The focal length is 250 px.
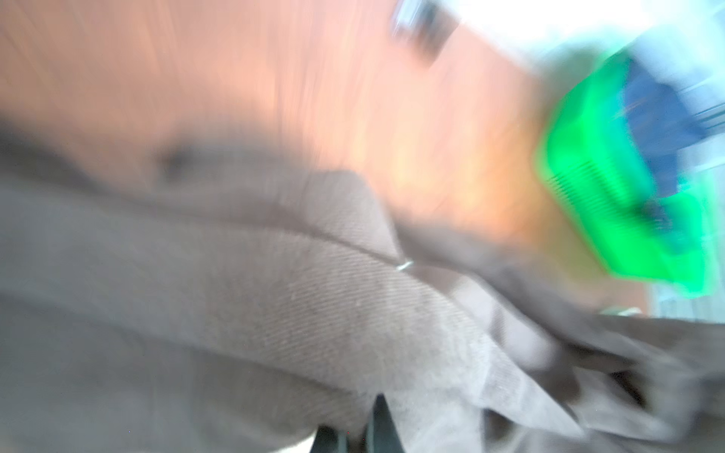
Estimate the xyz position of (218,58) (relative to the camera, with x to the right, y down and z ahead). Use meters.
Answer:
(-0.122, -0.143, 0.223)

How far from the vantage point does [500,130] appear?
0.400 m

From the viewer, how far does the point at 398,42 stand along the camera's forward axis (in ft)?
1.071

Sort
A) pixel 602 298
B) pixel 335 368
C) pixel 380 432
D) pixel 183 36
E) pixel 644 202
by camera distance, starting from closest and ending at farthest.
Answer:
pixel 380 432
pixel 335 368
pixel 183 36
pixel 644 202
pixel 602 298

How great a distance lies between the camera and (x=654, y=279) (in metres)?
0.448

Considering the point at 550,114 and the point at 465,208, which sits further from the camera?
the point at 550,114

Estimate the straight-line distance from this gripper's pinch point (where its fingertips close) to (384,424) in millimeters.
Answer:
30

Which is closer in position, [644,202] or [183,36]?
[183,36]

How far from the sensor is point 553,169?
0.413m

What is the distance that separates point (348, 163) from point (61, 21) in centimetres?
22.9

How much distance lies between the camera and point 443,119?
344mm

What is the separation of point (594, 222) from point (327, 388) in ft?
1.773

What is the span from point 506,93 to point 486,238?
0.249 m

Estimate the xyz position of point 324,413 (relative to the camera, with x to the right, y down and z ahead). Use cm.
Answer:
(-1.0, 5.1, 7.6)

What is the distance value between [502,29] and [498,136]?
8.10 inches

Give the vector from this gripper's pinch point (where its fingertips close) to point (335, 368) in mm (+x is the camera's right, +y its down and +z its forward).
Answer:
(-9, 3, 10)

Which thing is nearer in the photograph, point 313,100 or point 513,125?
point 313,100

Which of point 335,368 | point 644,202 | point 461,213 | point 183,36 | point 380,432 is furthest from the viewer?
point 644,202

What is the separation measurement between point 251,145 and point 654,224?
0.568m

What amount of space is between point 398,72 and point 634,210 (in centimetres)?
40.6

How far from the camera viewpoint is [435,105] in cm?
34.0

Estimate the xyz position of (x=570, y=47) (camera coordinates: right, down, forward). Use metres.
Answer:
(0.405, -0.327, 0.481)

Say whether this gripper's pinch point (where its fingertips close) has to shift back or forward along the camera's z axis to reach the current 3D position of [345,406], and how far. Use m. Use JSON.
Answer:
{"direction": "back", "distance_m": 0.023}

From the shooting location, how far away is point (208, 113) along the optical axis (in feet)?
0.698

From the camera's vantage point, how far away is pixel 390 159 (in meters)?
0.293

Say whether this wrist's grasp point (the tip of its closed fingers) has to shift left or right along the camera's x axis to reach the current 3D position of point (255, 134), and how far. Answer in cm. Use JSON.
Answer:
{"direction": "left", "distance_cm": 9.2}

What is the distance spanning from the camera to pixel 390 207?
28.3 cm
